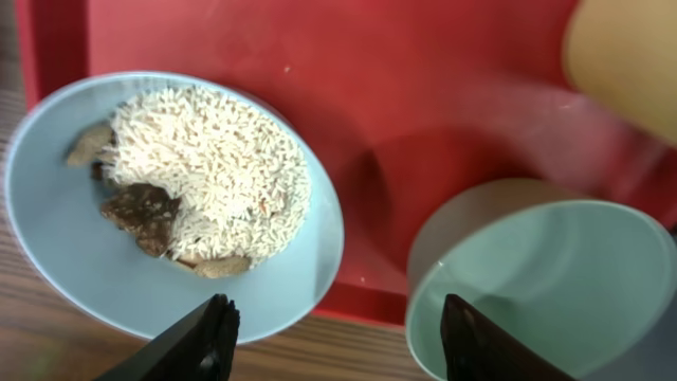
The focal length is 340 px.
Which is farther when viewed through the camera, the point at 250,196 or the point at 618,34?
the point at 250,196

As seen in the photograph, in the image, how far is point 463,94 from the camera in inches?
6.03

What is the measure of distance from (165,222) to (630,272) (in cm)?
21.0

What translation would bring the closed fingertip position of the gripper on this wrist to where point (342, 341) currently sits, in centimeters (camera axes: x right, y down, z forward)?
(0.3, 6.6, 13.2)

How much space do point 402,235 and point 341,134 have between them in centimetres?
6.6

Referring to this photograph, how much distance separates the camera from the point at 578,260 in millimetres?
186

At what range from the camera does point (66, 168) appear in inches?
5.14

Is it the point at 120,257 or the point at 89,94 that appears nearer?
the point at 89,94

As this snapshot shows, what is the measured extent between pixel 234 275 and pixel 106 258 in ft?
0.189

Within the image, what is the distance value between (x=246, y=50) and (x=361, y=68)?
4.8cm

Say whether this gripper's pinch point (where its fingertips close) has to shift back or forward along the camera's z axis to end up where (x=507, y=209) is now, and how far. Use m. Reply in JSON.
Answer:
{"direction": "forward", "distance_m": 0.038}

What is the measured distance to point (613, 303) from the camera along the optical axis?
0.556 ft

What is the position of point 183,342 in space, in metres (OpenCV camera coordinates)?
(-0.031, 0.030, 0.067)

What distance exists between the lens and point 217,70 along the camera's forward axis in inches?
5.65

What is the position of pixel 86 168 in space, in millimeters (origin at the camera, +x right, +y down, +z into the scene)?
(-103, -9, 139)

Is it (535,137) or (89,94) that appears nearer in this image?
(89,94)

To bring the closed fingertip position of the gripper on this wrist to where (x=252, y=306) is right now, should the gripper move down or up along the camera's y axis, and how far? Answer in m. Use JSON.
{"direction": "down", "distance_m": 0.021}

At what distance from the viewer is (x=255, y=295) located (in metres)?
0.166

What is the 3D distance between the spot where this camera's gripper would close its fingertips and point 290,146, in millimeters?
81

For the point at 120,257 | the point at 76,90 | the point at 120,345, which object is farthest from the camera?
the point at 120,345

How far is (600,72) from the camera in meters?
0.121

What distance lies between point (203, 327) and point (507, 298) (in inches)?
7.63

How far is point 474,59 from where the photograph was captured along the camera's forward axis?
0.146 metres

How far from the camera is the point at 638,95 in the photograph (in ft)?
0.344

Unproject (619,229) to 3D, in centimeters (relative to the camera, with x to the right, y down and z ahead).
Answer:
(12.3, 1.6, 14.9)

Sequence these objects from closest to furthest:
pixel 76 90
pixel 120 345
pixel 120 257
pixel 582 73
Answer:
1. pixel 76 90
2. pixel 582 73
3. pixel 120 257
4. pixel 120 345

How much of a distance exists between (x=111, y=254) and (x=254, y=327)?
0.234 feet
